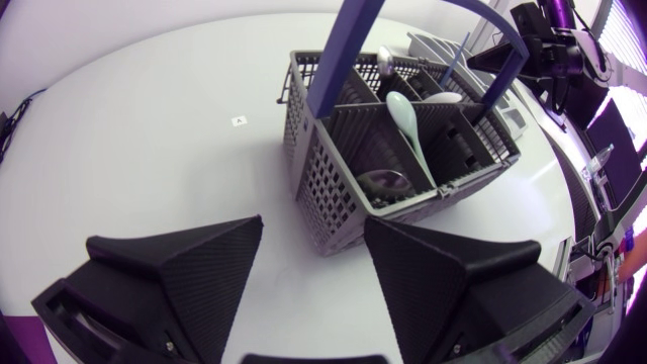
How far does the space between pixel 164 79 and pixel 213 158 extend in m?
0.198

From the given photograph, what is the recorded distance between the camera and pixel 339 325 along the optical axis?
0.168 metres

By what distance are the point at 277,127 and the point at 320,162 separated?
0.153m

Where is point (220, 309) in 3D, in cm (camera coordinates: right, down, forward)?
(-3.4, 5.3, 6.7)

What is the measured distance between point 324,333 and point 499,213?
319 millimetres

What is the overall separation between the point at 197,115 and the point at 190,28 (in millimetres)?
318

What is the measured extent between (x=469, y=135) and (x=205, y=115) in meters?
0.310

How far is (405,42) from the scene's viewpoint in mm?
562

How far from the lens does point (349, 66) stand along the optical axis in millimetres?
105

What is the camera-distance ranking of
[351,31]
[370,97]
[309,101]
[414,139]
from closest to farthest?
1. [351,31]
2. [309,101]
3. [414,139]
4. [370,97]

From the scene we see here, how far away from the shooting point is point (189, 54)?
348 mm

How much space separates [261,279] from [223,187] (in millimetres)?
100

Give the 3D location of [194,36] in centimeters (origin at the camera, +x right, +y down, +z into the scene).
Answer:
(-25.5, -27.5, 38.7)

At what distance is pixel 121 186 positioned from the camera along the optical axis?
19.3 cm

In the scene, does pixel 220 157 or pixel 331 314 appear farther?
pixel 220 157

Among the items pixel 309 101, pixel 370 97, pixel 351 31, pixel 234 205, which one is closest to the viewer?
pixel 351 31

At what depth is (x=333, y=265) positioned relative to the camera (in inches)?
7.87

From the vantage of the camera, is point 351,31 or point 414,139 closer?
point 351,31

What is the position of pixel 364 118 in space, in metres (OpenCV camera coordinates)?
(0.038, -0.035, 0.166)

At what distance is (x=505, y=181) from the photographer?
32.0 cm

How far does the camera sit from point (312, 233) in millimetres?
204

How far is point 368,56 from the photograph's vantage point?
0.199 metres

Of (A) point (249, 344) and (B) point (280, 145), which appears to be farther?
(B) point (280, 145)
